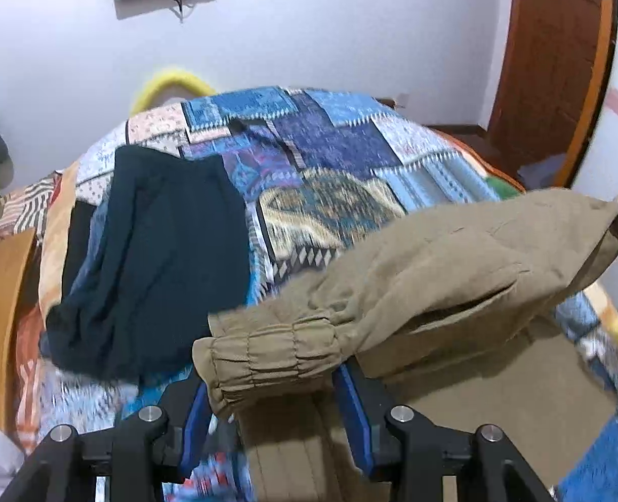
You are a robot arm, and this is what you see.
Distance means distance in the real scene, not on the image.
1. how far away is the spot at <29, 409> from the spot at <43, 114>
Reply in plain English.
The distance is about 1.321 m.
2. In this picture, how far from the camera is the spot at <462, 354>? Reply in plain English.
Roughly 0.153 m from the viewpoint.
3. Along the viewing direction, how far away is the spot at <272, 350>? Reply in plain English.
Approximately 0.102 m.
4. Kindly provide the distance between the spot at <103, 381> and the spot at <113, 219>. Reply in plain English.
They're about 0.201 m apart.
